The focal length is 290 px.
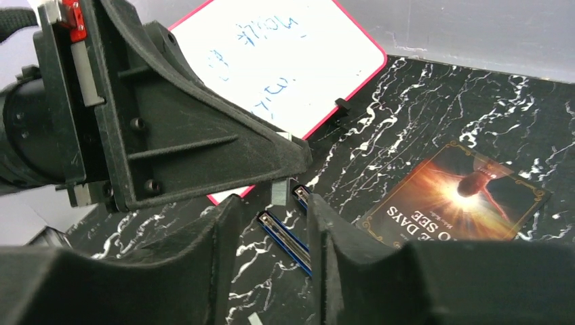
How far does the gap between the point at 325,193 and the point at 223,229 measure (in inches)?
15.01

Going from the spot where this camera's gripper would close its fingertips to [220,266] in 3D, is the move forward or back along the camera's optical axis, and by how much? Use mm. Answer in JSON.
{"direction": "back", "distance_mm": 49}

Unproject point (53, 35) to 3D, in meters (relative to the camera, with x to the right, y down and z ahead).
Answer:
(-0.100, -0.056, 0.124)

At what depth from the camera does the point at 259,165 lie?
0.458 ft

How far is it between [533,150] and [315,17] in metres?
0.41

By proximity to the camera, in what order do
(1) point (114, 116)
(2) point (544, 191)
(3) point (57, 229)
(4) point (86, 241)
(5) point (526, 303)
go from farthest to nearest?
(3) point (57, 229), (4) point (86, 241), (2) point (544, 191), (1) point (114, 116), (5) point (526, 303)

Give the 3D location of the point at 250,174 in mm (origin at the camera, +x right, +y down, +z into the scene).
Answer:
(-18, 4, 140)

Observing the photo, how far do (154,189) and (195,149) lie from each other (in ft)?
0.09

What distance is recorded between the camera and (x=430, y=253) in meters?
0.03

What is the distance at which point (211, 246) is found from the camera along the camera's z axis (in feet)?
0.29

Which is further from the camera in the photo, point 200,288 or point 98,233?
point 98,233

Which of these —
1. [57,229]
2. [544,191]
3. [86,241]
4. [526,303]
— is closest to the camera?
[526,303]

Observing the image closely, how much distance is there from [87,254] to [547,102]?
833 mm

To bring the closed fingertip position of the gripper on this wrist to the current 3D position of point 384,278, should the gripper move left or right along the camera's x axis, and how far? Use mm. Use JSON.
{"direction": "right", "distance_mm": 22}

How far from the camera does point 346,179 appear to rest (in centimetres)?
48.1

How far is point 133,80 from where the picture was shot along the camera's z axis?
139 mm

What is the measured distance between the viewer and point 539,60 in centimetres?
49.9

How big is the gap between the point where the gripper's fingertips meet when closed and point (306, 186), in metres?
0.32

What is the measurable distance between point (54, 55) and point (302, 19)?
487mm

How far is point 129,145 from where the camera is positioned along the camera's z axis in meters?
0.13

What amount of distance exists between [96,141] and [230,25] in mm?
445

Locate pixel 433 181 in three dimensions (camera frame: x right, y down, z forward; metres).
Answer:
(0.208, 0.023, 0.419)

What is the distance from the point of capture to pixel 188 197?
0.14m

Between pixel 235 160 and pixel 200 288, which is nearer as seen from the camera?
pixel 200 288

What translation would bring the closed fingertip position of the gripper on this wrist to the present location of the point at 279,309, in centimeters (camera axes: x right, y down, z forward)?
(-0.3, 17.3, 23.8)

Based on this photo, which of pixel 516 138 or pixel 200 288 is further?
pixel 516 138

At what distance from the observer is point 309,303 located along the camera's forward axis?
38.2 centimetres
